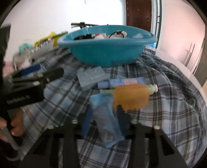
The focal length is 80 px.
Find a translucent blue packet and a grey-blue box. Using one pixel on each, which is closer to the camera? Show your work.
Translucent blue packet: at (107, 126), depth: about 9.8 cm
Grey-blue box: at (91, 77), depth: about 17.1 cm
Depths: 9.8 < 17.1
Closer to the camera: translucent blue packet
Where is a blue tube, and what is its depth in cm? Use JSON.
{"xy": [121, 82], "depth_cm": 16.2}
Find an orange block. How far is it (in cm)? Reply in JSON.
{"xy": [132, 95], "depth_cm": 11.6}
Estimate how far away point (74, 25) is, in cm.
57.8
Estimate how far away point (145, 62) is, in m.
0.234
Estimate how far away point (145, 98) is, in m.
0.115
